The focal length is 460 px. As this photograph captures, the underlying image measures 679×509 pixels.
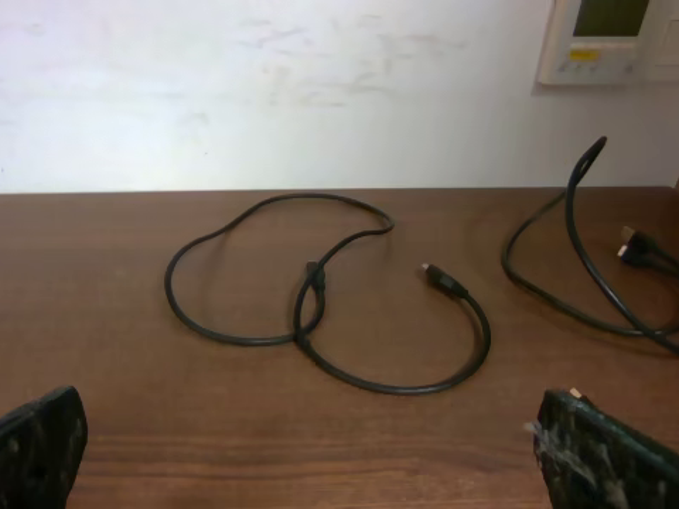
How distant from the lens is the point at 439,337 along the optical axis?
374 millimetres

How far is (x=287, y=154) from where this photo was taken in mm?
594

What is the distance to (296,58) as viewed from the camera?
535 mm

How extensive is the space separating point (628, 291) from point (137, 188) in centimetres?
57.1

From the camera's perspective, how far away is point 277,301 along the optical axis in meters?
0.405

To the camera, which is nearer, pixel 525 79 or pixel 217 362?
pixel 217 362

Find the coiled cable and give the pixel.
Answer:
(507, 258)

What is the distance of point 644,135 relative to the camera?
25.00 inches

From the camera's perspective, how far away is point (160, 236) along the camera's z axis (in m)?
0.496

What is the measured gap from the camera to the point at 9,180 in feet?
1.865

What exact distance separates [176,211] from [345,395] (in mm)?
346

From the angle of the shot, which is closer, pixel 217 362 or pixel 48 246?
pixel 217 362

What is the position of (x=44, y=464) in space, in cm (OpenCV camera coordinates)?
(-5.2, 3.7, 7.8)

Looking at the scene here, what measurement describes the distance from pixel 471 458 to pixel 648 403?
0.462 ft

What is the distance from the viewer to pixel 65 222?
20.36 inches

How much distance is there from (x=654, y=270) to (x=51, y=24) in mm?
690

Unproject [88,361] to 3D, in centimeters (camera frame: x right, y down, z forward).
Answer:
(-18.7, 8.0, 33.1)

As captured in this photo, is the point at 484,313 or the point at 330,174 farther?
the point at 330,174

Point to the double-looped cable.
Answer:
(309, 306)
